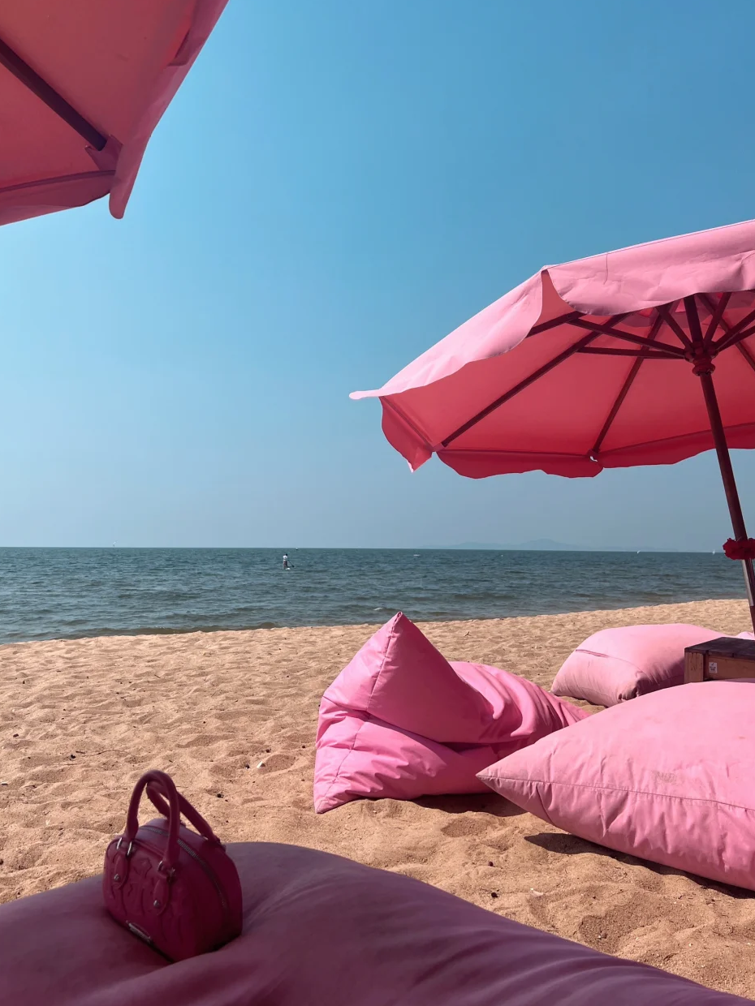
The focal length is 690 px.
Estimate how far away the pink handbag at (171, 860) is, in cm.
108.5
